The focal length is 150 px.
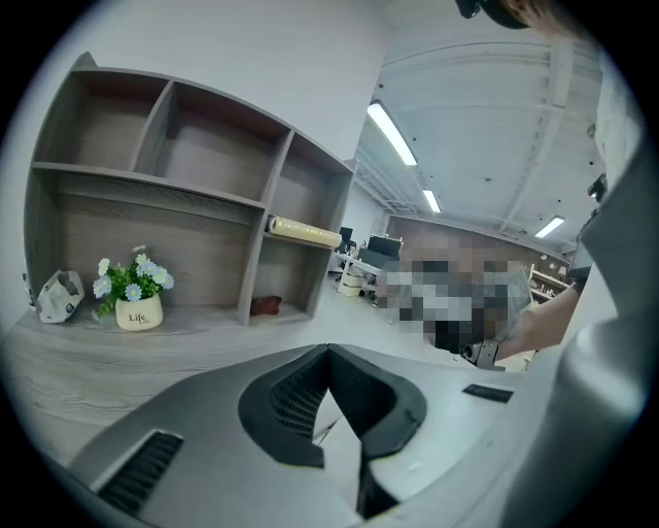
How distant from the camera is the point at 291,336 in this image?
433mm

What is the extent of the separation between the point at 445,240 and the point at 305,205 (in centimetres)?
514.4

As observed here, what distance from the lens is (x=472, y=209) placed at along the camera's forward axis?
3215mm

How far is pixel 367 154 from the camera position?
2.788m

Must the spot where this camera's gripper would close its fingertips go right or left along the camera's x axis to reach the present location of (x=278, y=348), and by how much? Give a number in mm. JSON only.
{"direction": "left", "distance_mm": 145}

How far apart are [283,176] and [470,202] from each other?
4.579m

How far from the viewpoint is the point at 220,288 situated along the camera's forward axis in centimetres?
43.9

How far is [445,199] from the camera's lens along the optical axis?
11.125 feet

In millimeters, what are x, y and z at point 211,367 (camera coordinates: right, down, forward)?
(-243, 214, 237)

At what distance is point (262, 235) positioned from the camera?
0.362m

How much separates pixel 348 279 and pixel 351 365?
127.34 inches

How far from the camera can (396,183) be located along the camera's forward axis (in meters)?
3.567

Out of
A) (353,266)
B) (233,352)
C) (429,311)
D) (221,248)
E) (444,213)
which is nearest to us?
(429,311)

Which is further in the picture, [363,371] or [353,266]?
[353,266]

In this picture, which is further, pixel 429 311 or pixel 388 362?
pixel 429 311

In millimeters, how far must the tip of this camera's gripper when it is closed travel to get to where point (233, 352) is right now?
341

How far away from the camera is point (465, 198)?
2892mm

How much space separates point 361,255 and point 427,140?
229.6 cm

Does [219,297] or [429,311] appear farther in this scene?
[219,297]

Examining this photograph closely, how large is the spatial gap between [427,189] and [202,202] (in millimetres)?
3916

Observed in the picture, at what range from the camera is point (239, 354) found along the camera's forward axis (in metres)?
0.304

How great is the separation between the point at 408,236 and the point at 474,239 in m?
2.084

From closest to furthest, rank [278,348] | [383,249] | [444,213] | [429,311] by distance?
[429,311] < [278,348] < [383,249] < [444,213]

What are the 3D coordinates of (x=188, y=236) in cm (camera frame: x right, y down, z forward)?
(-39.2, -7.4, 34.1)

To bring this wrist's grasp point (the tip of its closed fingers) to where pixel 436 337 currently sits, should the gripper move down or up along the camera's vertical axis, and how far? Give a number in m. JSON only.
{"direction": "down", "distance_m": 0.058}

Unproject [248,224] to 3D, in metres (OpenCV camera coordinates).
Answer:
(-0.249, -0.120, 0.436)

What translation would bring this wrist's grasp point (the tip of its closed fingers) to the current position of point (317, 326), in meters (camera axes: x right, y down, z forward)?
(-0.053, 0.173, 0.423)
